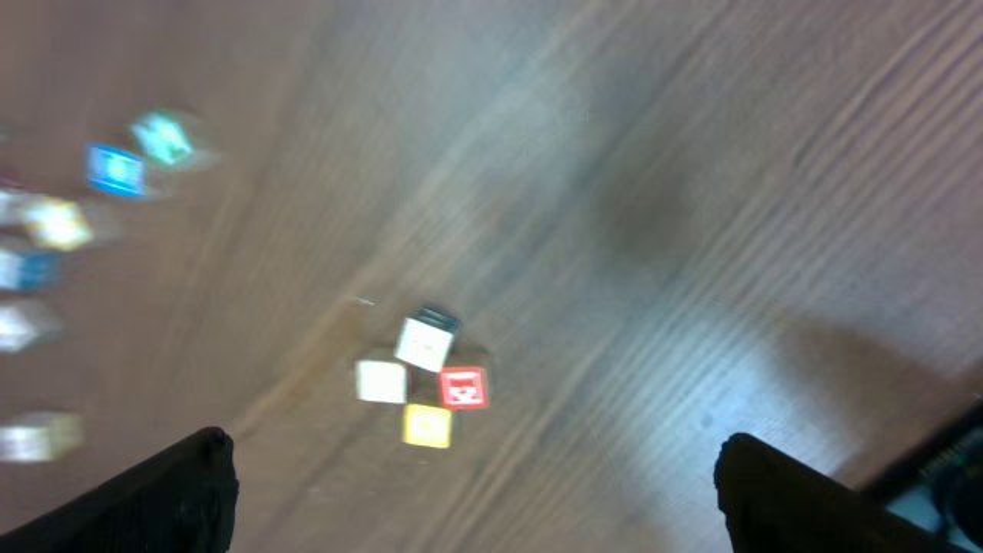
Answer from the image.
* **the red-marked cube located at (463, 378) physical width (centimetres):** 3.1
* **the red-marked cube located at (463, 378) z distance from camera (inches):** 12.9
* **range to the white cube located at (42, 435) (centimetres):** 41.6
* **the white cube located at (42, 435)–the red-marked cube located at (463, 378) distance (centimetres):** 37.5
